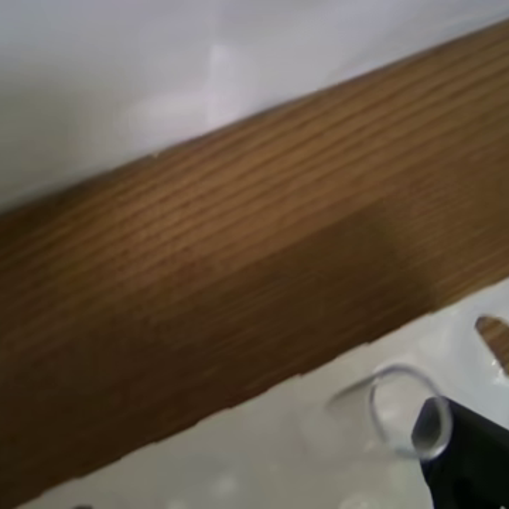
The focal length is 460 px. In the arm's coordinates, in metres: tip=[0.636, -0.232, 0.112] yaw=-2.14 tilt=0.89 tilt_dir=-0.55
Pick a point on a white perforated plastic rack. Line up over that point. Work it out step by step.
White perforated plastic rack: pixel (256, 460)
Where the gripper would land: (195, 432)
Offset right in the picture: about 0.016 m
Offset up in the picture: about -0.006 m
Picture right, in the arm's axes = (cos(yaw), sin(yaw)) = (cos(-2.14), sin(-2.14)) = (-0.539, -0.842)
Picture up, in the arm's axes = (-sin(yaw), cos(yaw)) = (0.842, -0.539)
Move = offset right * picture right + offset up * picture up = 0.016 * (-0.539, -0.842) + (-0.006) * (0.842, -0.539) = (-0.014, -0.010) m
Goal = tip + move = (0.636, -0.232) + (-0.014, -0.010) = (0.622, -0.242) m
Distance to move = sqrt((-0.014)^2 + (-0.010)^2) = 0.017 m
Lined up to begin with (within 0.02 m)? 0.017 < 0.02, so yes
